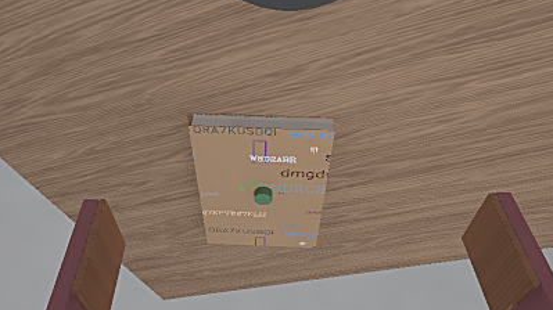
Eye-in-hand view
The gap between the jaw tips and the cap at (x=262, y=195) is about 37.0 centimetres.
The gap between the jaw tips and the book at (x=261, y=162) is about 34.6 centimetres.
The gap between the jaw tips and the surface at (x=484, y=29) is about 32.7 centimetres.
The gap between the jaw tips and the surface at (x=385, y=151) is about 37.6 centimetres.
